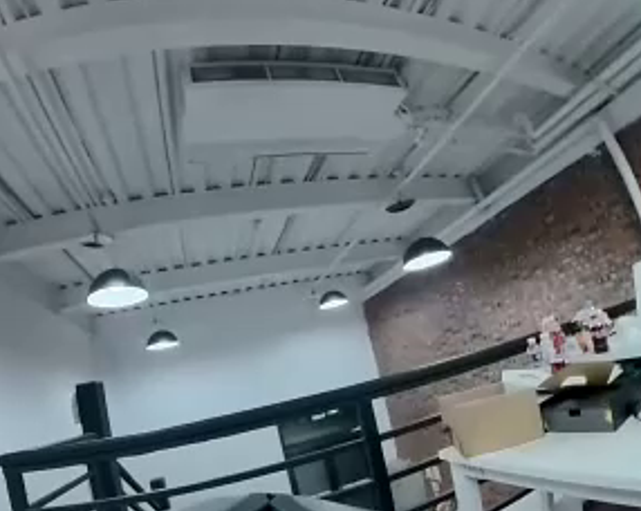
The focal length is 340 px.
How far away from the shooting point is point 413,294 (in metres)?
5.892

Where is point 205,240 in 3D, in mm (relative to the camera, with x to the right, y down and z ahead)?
(-1493, -222, 4287)

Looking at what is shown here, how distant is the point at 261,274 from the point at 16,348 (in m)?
3.439

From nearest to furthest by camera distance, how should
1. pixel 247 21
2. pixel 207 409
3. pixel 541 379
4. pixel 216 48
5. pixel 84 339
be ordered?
pixel 541 379, pixel 247 21, pixel 216 48, pixel 84 339, pixel 207 409

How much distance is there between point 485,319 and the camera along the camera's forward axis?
4.398m

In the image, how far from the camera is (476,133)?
3.024m

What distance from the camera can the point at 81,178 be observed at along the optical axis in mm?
2494

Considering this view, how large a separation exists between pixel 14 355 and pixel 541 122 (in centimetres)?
603.7

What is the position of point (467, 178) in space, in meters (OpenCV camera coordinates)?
(1.935, -1.057, 4.448)

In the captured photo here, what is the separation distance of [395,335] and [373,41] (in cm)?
547.9

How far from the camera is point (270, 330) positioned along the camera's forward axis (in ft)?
21.126

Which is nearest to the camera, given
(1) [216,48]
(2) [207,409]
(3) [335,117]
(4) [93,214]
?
(1) [216,48]

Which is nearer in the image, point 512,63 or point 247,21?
point 247,21

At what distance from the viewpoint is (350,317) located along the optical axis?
7151 millimetres

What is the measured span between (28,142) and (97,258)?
218.0cm

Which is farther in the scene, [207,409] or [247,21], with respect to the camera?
[207,409]

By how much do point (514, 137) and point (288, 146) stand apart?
7.494ft

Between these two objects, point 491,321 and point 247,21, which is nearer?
point 247,21

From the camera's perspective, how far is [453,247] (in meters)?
4.915

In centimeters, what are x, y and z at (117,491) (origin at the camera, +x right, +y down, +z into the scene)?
(-130.9, 150.1, 159.8)

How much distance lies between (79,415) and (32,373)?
2113 mm

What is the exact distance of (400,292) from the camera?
6.237 metres

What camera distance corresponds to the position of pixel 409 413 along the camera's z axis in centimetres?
611.9
